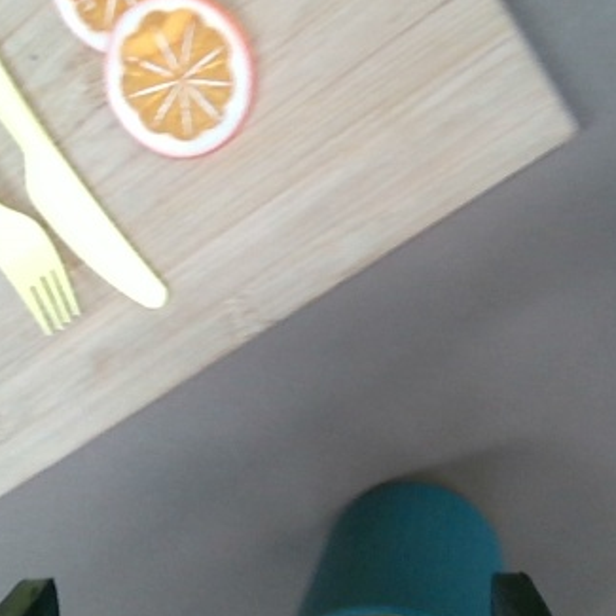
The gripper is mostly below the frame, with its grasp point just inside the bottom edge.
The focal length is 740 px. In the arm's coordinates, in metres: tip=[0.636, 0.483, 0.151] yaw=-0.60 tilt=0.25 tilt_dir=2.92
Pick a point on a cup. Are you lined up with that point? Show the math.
Cup: at (406, 584)
Going straight down, the gripper lands at: (377, 392)
Offset right in the image: about 0.022 m
Offset up in the image: about -0.041 m
Image right, in the arm's axes = (cos(yaw), sin(yaw)) = (cos(-0.60), sin(-0.60)) = (0.825, -0.565)
Image up, in the arm's axes = (-sin(yaw), cos(yaw)) = (0.565, 0.825)
Move = offset right * image right + offset up * image up = 0.022 * (0.825, -0.565) + (-0.041) * (0.565, 0.825) = (-0.005, -0.046) m
Goal = tip + move = (0.636, 0.483) + (-0.005, -0.046) = (0.631, 0.437) m
Distance to move = sqrt((-0.005)^2 + (-0.046)^2) = 0.046 m
Lined up (within 0.02 m)? 0.046 >= 0.02, so no
